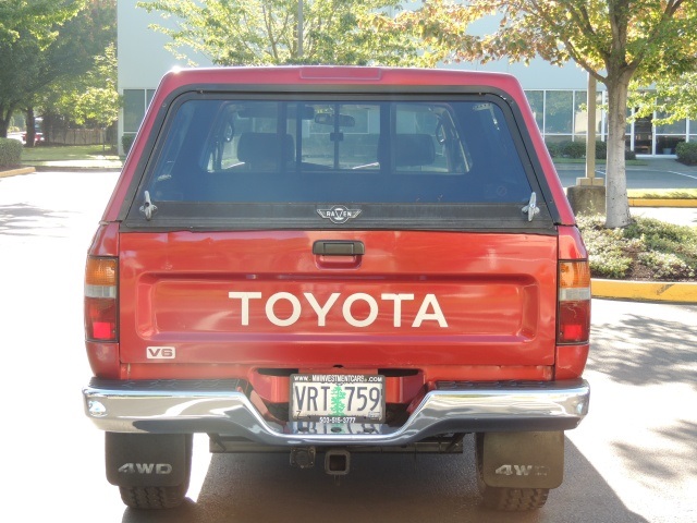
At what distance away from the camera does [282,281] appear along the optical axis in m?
4.26

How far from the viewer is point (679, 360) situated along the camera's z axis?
27.8ft

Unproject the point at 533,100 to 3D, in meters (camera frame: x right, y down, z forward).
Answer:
(8.00, -6.96, 48.34)

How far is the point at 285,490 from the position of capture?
204 inches

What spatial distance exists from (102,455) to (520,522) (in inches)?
89.4

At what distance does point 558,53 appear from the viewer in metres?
16.2

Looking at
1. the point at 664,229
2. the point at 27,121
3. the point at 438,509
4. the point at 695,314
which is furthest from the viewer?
the point at 27,121

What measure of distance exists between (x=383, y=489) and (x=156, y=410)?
1504mm

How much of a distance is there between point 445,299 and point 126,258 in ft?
4.03

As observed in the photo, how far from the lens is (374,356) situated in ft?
14.1

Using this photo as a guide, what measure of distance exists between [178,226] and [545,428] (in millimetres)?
1580

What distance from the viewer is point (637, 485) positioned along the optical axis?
5289mm

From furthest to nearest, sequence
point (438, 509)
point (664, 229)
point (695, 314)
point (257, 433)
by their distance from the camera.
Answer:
point (664, 229), point (695, 314), point (438, 509), point (257, 433)

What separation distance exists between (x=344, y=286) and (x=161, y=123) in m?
0.97

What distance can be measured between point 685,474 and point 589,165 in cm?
1378

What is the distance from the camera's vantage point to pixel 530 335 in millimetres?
4309

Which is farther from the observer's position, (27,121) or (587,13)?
(27,121)

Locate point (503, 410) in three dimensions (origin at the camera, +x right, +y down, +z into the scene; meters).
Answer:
(0.58, 0.55, 4.15)

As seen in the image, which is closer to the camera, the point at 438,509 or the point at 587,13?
the point at 438,509

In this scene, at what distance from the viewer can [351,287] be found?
14.0 feet

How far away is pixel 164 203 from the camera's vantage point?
4273 millimetres

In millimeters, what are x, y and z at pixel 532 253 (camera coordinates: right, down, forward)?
(704, -31, 4277)
